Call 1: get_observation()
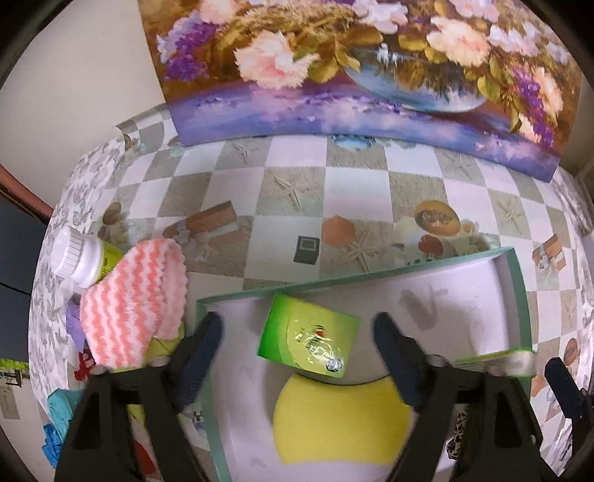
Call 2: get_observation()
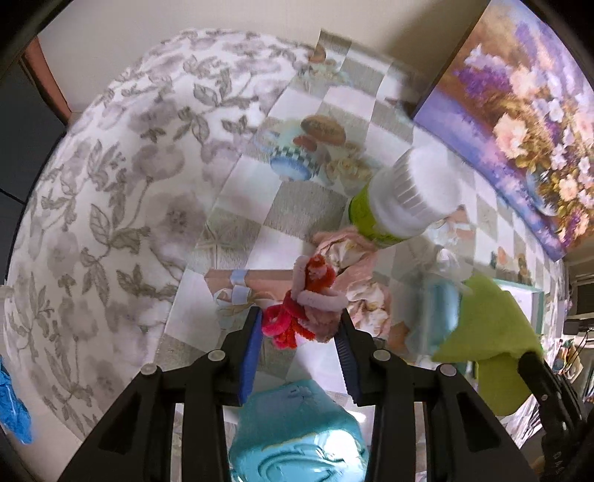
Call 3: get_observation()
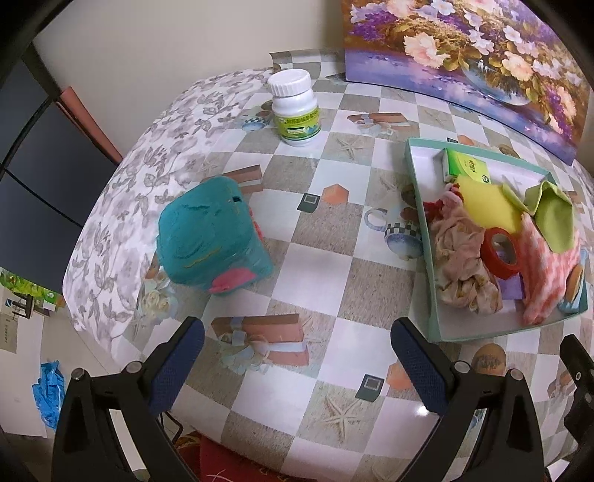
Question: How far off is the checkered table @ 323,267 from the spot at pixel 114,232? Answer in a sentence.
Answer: It's about 37.0 cm.

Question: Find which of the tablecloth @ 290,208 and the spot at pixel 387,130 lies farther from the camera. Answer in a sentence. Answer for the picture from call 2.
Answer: The spot at pixel 387,130 lies farther out.

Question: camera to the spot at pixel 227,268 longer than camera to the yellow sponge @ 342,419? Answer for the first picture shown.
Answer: yep

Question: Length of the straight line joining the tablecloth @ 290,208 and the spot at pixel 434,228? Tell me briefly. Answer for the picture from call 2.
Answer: Around 17.3 cm, point to point.

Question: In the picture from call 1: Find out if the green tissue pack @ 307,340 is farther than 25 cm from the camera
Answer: nope

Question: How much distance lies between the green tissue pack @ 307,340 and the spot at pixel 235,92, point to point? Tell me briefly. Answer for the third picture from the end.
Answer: roughly 26.4 cm

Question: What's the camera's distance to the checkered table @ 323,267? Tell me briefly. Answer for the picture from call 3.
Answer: Depth: 22.5 cm.

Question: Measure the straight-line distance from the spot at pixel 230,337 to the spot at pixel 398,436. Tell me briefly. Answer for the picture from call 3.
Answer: approx 19.5 cm

